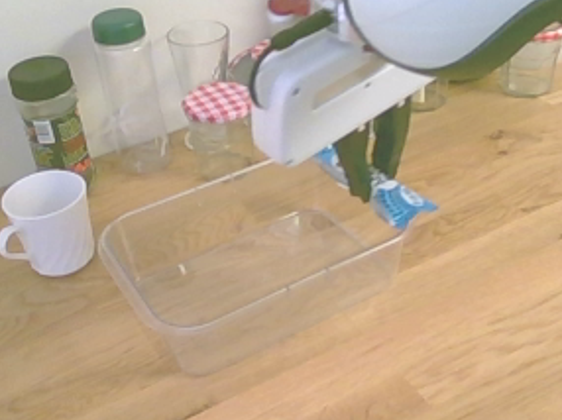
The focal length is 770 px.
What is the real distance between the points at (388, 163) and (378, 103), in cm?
8.6
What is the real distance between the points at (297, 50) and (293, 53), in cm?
0.4
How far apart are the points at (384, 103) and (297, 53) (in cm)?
9.5
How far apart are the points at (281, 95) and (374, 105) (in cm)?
9.0
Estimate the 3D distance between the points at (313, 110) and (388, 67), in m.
0.07
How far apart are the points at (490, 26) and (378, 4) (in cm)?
5.0
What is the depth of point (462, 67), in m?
0.35
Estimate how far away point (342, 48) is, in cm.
49.6
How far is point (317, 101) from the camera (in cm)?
51.2
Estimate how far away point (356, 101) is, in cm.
53.4
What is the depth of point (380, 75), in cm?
53.5
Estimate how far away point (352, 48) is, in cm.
50.0
